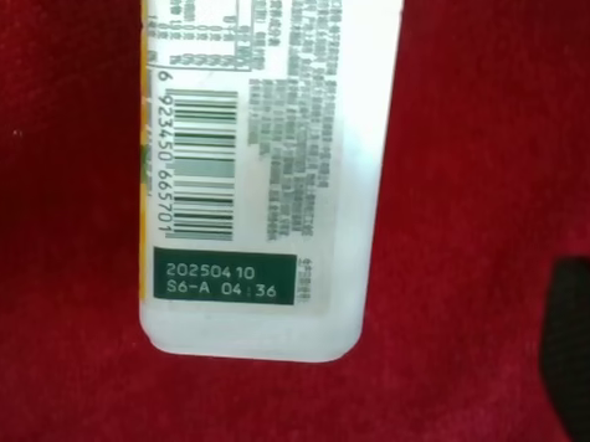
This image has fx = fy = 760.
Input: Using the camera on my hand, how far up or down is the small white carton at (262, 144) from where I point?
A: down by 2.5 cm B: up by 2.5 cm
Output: B
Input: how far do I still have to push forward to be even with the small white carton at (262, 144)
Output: 1.3 cm
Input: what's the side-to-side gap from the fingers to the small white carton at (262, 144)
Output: Right by 0.4 cm
